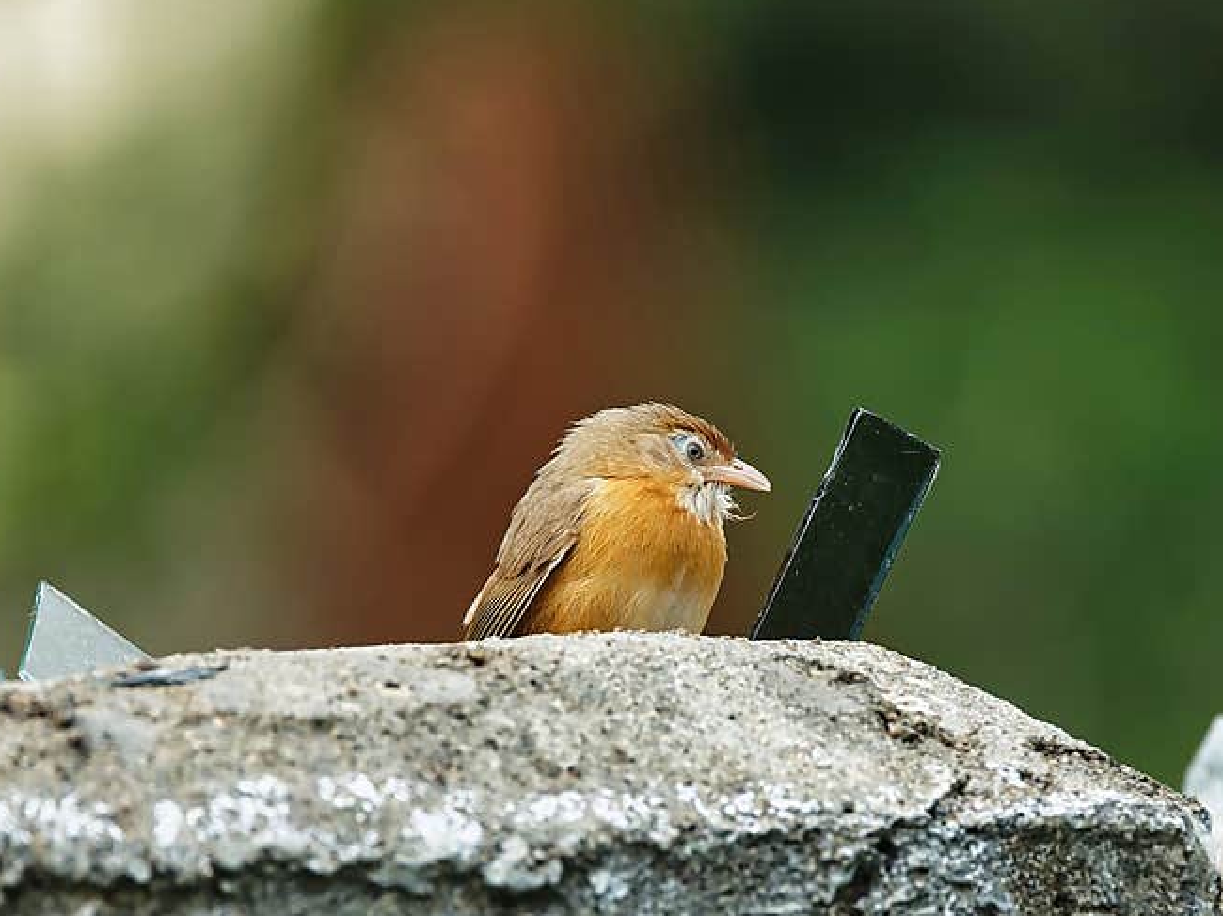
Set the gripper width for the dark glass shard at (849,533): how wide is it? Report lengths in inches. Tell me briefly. 0.9 inches or so.
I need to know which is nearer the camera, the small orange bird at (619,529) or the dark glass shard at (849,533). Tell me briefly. I'd say the dark glass shard.
